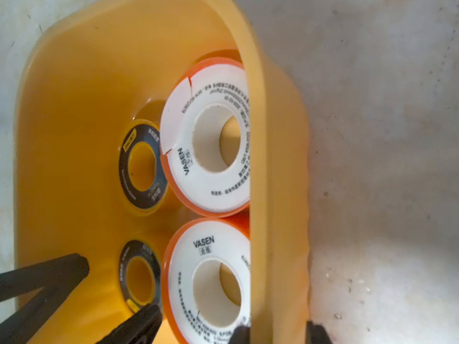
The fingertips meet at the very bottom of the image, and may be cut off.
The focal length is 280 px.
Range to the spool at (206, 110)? 14.1 cm
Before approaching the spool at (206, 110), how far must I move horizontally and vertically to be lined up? 3.2 cm to the left, 5.4 cm up
